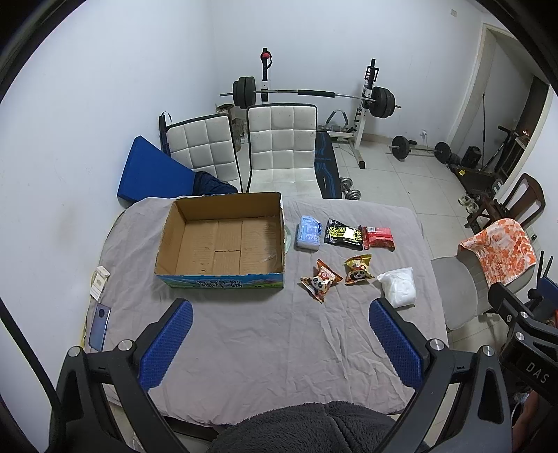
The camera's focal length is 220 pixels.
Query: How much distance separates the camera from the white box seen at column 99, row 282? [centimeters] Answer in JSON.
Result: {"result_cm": 51.1}
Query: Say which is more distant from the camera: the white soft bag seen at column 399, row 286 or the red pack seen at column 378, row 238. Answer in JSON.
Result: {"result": "red pack"}
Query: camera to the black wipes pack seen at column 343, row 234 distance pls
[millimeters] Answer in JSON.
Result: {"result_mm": 646}
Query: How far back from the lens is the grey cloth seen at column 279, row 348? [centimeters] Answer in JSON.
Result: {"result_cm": 47.0}
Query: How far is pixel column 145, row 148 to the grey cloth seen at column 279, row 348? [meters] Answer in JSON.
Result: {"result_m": 0.940}
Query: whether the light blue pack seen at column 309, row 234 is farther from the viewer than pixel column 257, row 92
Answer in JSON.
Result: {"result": false}
